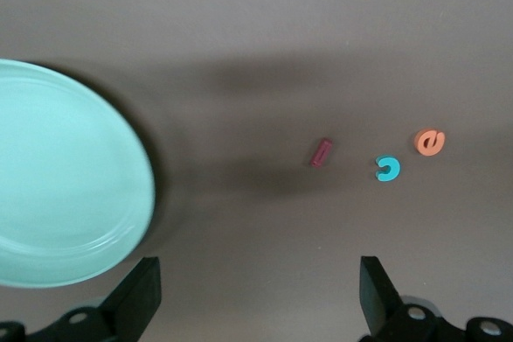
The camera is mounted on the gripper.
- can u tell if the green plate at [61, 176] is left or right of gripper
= left
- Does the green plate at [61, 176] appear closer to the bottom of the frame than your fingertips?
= no
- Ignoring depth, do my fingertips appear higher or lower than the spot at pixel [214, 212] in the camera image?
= lower
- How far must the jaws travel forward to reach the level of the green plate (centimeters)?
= 12.3
